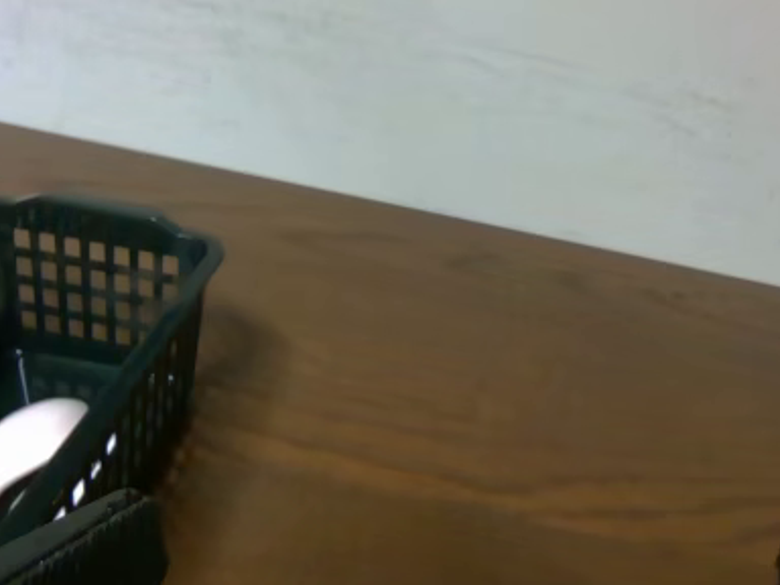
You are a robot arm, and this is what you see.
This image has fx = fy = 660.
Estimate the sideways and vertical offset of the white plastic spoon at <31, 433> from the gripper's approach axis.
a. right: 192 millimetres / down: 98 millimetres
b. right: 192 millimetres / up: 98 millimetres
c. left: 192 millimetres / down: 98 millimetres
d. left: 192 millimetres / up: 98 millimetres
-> c.
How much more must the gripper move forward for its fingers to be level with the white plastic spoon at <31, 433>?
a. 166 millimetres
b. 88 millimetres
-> a.
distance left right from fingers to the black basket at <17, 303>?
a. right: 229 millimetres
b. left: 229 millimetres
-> b.
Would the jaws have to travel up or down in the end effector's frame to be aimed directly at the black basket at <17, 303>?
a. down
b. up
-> a.
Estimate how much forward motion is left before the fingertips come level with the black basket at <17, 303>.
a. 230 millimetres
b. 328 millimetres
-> a.
